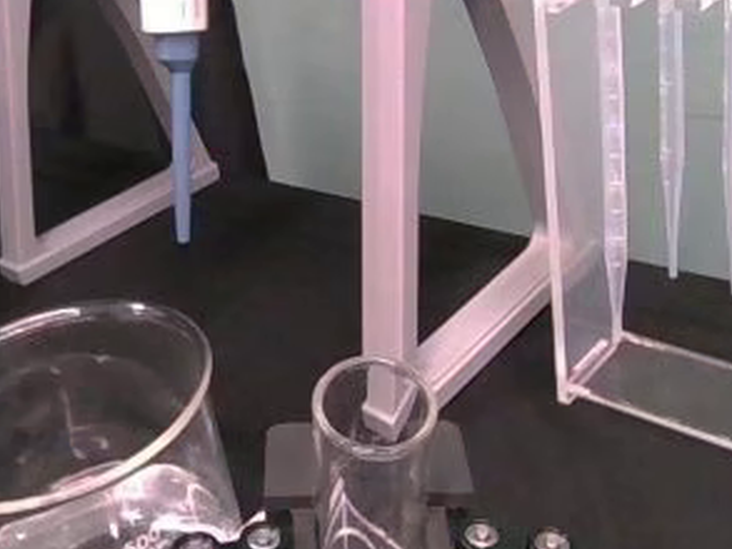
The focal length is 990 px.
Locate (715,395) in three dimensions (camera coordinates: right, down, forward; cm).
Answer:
(14.0, 4.7, 41.6)

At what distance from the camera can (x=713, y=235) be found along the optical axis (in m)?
0.825

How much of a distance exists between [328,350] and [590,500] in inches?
6.02

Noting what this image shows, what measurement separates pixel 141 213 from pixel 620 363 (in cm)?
33.6

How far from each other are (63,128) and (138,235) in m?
0.357

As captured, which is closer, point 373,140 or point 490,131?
point 373,140

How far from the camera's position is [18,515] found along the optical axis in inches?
9.41

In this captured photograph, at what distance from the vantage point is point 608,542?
37.0 centimetres

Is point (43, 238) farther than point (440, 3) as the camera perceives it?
No

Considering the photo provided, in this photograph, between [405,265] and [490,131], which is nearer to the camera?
[405,265]

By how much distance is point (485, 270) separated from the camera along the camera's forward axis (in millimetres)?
536

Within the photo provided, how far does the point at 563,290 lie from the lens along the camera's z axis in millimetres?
408

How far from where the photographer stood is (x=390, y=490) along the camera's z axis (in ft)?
0.488

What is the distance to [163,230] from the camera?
2.046 ft

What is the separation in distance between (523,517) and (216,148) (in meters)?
0.693

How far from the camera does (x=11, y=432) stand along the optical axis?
31.6 centimetres

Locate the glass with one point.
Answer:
[373, 510]

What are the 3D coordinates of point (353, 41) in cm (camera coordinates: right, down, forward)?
(-1.3, -22.9, 94.5)
